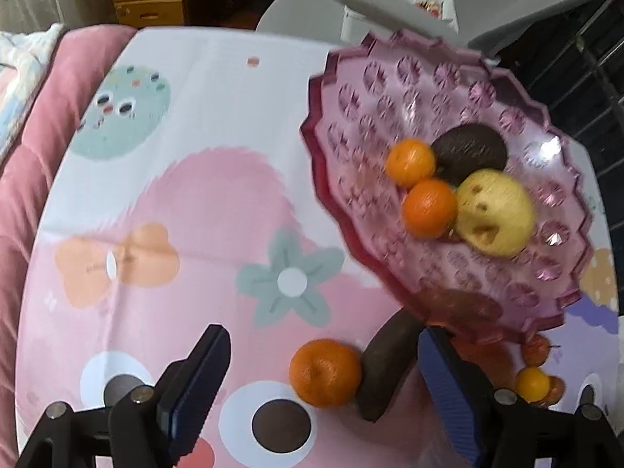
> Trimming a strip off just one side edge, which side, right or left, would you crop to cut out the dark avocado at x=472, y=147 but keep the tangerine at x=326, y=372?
right
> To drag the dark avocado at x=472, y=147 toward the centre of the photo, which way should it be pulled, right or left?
left
